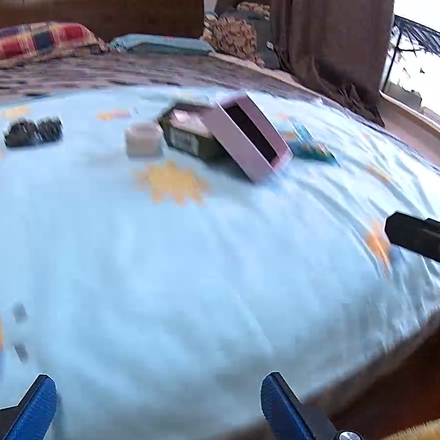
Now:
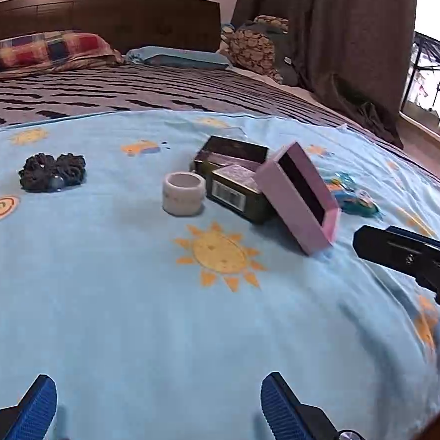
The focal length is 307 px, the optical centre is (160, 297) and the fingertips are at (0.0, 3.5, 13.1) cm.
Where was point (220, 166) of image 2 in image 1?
[178, 120]
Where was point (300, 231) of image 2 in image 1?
[245, 163]
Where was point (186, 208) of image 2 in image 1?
[144, 151]
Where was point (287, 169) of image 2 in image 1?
[235, 116]
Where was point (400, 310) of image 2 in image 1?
[348, 227]
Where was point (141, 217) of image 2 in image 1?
[108, 162]
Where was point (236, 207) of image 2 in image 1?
[192, 151]
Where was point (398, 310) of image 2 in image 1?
[345, 227]
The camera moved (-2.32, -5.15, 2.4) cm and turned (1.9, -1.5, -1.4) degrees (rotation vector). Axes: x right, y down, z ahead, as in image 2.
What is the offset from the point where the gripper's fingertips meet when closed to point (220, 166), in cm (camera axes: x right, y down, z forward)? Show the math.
In image 1: (178, 120)
Lens distortion: too large to triangulate
Estimated depth ≈ 25.9 cm
Right of the camera ≈ 5.5 cm
Down from the camera ≈ -12.0 cm
From the fingertips = (right, down, depth) − fingertips = (5.5, -12.0, 25.9) − (0.0, 3.5, 13.1) = (5.5, -15.5, 12.8) cm
Would the fingertips close on that exact spot? no
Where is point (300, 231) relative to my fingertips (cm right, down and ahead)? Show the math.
In image 1: (245, 163)
Lens distortion: too large to triangulate
Estimated depth ≈ 20.1 cm
Right of the camera ≈ 10.1 cm
Down from the camera ≈ -4.8 cm
From the fingertips = (right, down, depth) − fingertips = (10.1, -4.8, 20.1) − (0.0, 3.5, 13.1) = (10.1, -8.3, 7.0) cm
Would the fingertips close on that exact spot? no
